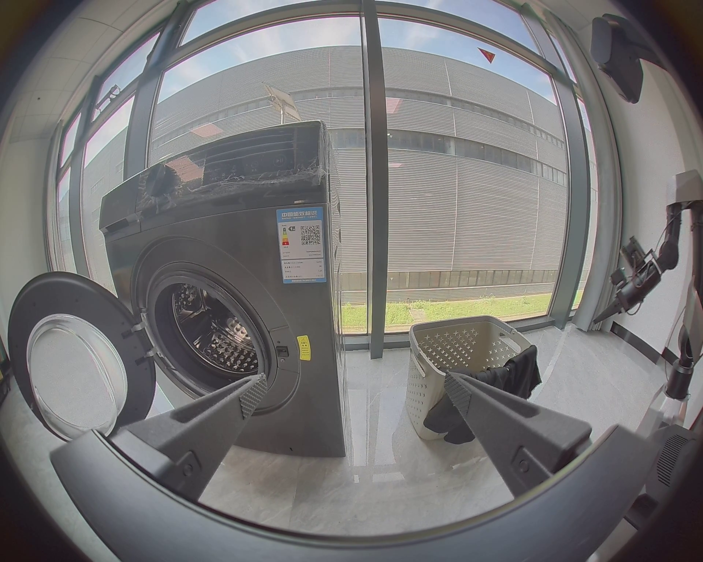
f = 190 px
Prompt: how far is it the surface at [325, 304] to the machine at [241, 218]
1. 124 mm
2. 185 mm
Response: 2. 185 mm

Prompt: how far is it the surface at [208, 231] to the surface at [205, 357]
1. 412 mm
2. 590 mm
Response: 1. 412 mm

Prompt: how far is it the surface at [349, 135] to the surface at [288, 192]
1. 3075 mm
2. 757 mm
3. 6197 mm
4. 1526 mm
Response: 2. 757 mm

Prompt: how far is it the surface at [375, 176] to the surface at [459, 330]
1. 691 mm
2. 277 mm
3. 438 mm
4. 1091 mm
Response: 1. 691 mm

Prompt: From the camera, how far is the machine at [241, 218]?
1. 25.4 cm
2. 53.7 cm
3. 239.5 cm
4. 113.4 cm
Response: 1. 25.4 cm

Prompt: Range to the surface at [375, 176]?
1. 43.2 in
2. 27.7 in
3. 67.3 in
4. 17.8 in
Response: 2. 27.7 in

